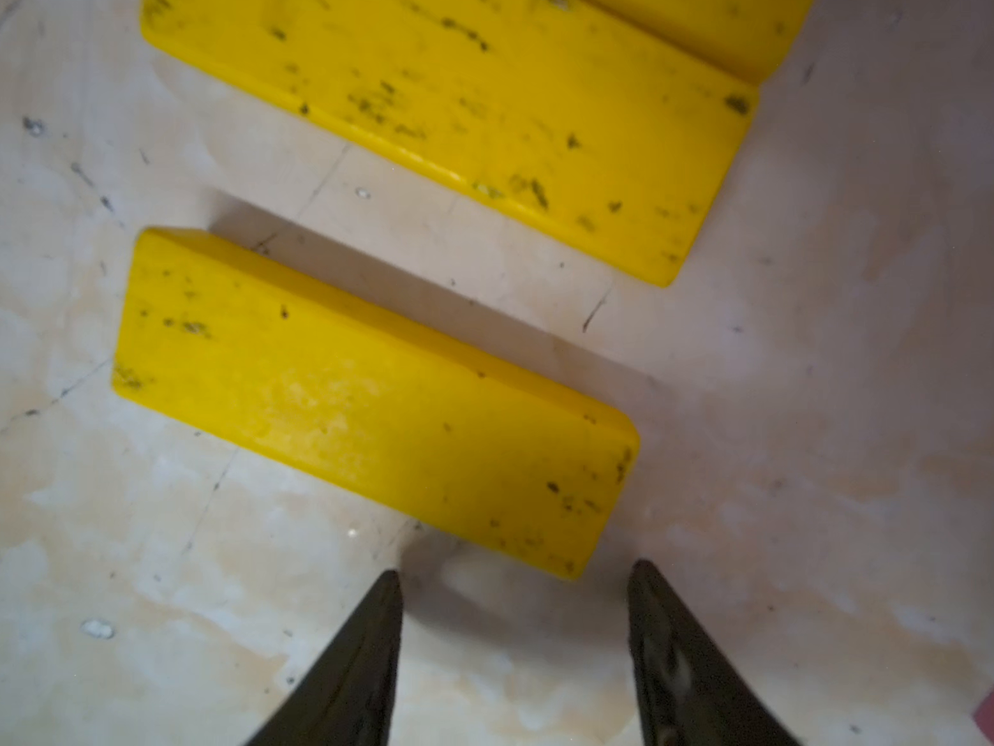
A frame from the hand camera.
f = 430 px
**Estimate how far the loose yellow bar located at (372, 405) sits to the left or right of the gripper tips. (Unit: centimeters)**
2.4cm to the left

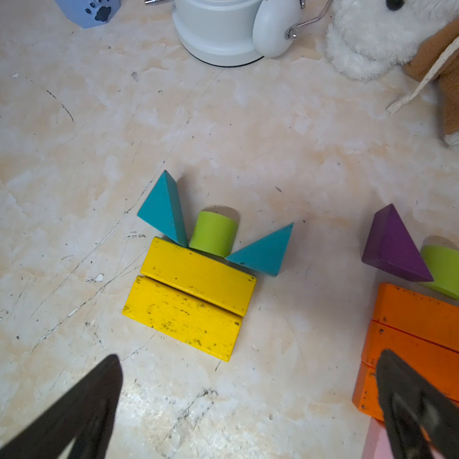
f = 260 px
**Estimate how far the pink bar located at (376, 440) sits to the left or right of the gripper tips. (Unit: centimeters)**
9.1cm to the right

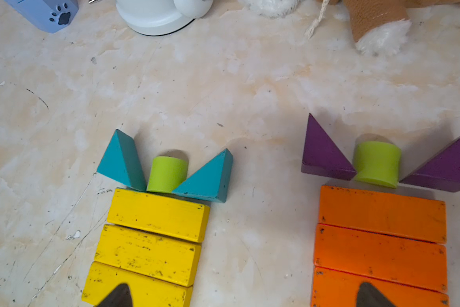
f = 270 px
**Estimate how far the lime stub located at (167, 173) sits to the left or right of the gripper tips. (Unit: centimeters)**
6.7cm to the left

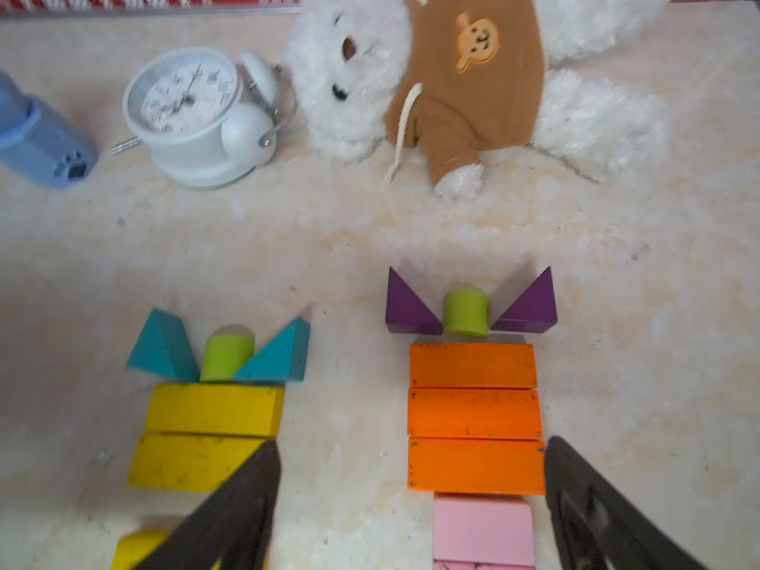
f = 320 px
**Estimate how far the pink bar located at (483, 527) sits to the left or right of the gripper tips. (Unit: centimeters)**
4.5cm to the right

